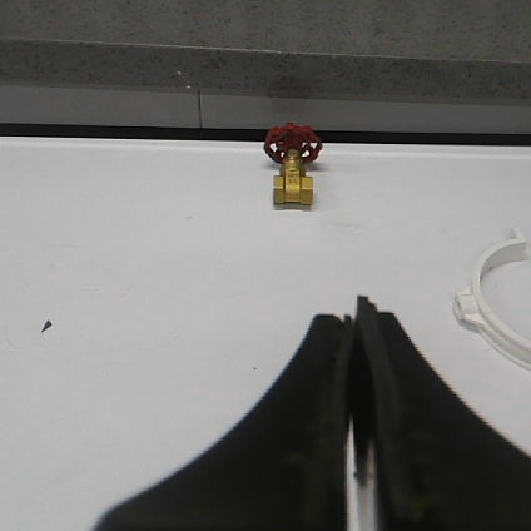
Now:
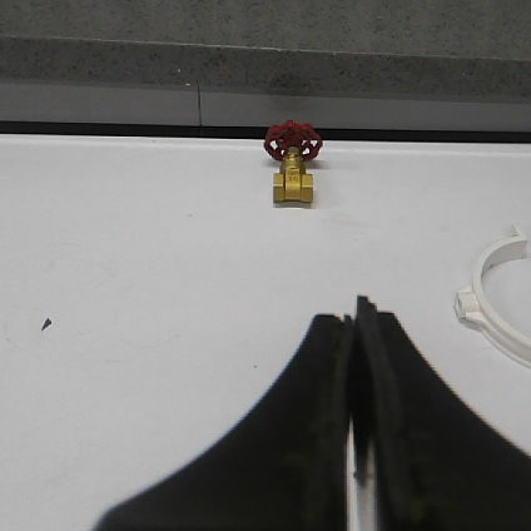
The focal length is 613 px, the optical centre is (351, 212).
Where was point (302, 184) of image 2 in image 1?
[302, 186]
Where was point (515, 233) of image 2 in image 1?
[514, 235]
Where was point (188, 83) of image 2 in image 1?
[188, 85]
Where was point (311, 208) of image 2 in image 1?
[310, 210]
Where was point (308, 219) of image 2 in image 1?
[308, 221]
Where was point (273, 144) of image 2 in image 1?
[273, 146]
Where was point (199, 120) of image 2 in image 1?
[199, 123]
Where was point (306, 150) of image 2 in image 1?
[305, 153]
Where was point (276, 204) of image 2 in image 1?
[275, 206]
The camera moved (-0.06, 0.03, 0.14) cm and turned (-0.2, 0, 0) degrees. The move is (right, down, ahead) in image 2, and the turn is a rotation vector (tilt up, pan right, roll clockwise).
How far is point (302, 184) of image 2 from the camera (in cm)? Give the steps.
In image 1: (302, 186)
Lens distortion: small
With the camera's turn undone = (302, 186) rotated by (0.2, 0, 0) degrees = (302, 184)
Disparity in x = 302 - 302 = 0 px, too small to triangulate
Depth by eye ≈ 52.0 cm
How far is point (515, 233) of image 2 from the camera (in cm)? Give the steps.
In image 1: (514, 235)
Lens distortion: small
With the camera's turn undone = (514, 235) rotated by (0.2, 0, 0) degrees = (514, 233)
Disparity in x = 514 - 515 = -1 px, too small to triangulate
Depth by eye ≈ 50.3 cm
